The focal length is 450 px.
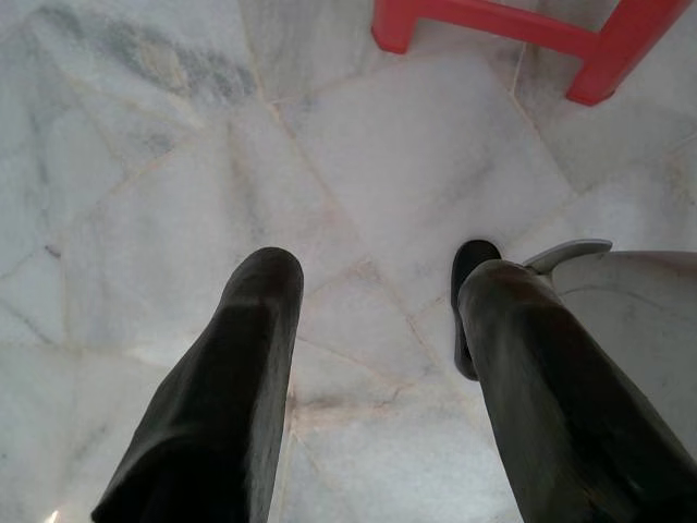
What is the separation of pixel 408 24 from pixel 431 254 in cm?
30.0

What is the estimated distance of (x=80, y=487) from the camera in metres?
0.725

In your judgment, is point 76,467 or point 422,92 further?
point 76,467

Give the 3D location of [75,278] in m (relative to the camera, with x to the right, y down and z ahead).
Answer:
(-0.442, 0.025, 0.709)

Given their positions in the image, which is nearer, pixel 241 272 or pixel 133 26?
pixel 241 272

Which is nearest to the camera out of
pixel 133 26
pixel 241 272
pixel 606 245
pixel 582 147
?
pixel 241 272

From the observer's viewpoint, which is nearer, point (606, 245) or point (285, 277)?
point (285, 277)

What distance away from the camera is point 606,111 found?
0.597 metres

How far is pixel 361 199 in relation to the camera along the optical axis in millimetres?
639

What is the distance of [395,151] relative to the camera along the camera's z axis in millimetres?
630

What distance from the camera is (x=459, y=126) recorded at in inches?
24.37

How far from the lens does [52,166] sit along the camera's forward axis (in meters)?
0.706

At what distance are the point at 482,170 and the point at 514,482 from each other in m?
0.588

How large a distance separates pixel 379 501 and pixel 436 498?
84 mm

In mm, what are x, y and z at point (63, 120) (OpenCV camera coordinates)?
(-456, -228, 700)

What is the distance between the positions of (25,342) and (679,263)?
2.880 ft

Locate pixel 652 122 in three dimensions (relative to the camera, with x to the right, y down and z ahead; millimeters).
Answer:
(410, -190, 590)

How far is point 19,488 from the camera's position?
29.22 inches

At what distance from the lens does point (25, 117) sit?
710mm

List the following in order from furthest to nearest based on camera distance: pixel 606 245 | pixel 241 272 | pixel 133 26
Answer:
pixel 133 26
pixel 606 245
pixel 241 272

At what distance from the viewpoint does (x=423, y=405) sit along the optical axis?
25.16 inches

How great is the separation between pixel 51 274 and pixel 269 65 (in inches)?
19.04

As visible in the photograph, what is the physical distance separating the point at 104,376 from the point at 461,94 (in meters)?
0.700
